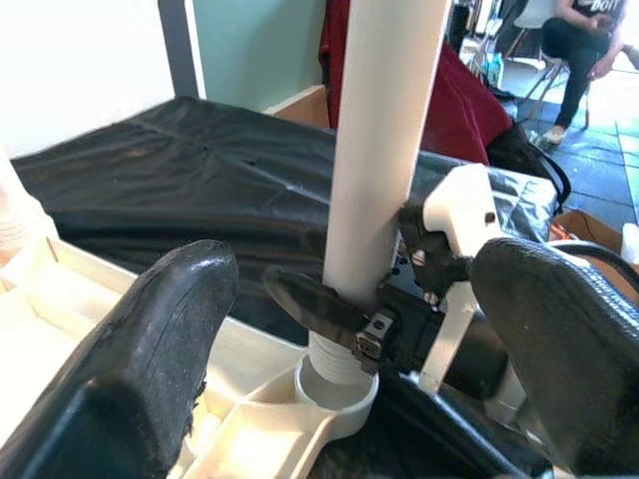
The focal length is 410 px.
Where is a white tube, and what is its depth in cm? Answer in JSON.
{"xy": [393, 44], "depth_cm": 15.6}
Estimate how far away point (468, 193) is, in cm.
19.6
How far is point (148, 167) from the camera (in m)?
0.631
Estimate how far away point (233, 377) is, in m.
0.291
